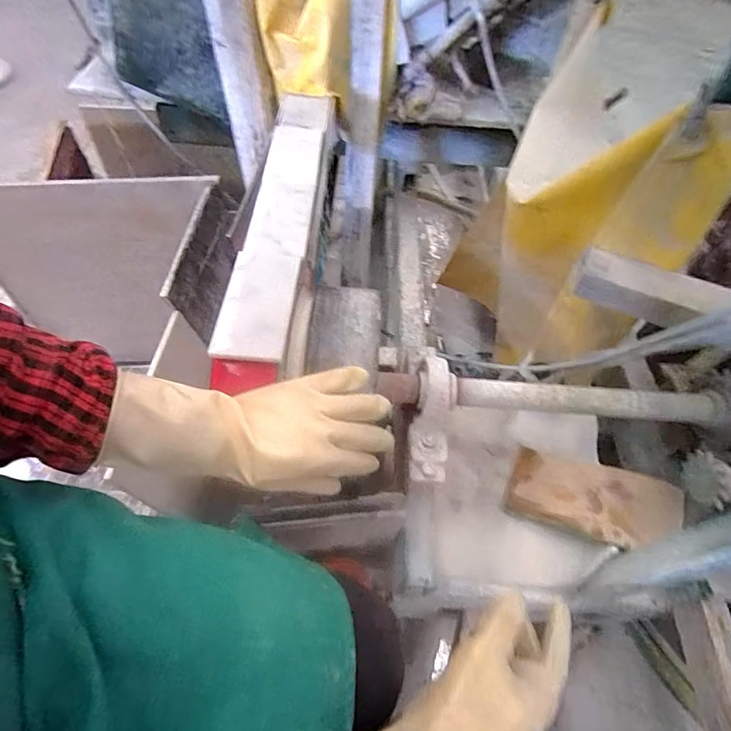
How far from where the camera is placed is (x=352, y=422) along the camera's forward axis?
1.529 ft

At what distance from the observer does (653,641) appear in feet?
3.21

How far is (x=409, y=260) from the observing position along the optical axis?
0.95 meters

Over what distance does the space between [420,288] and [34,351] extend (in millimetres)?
708

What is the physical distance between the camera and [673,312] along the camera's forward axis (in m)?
0.54

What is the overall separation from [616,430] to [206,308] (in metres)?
0.81

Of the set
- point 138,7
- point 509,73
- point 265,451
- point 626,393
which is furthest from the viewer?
point 509,73

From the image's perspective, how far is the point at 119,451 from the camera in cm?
37.3

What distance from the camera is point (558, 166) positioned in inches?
29.77

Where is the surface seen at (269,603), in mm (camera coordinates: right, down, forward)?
(-74, 185, 340)

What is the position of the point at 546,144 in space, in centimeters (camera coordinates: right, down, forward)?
(33.0, -40.2, 79.9)

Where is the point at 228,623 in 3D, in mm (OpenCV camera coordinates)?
(-102, 192, 327)

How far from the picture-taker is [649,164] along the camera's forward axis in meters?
0.52

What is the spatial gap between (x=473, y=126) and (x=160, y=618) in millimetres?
953

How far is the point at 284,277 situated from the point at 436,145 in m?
0.77

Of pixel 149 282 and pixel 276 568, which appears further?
pixel 149 282

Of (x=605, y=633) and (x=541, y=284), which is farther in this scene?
(x=605, y=633)

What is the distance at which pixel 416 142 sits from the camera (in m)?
1.05

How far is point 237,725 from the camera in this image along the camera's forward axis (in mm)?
303

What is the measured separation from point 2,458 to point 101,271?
0.80 m

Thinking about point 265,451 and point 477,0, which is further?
point 477,0

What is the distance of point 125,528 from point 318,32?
2.766ft

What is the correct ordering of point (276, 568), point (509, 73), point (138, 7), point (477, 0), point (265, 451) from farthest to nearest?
point (509, 73), point (477, 0), point (138, 7), point (265, 451), point (276, 568)
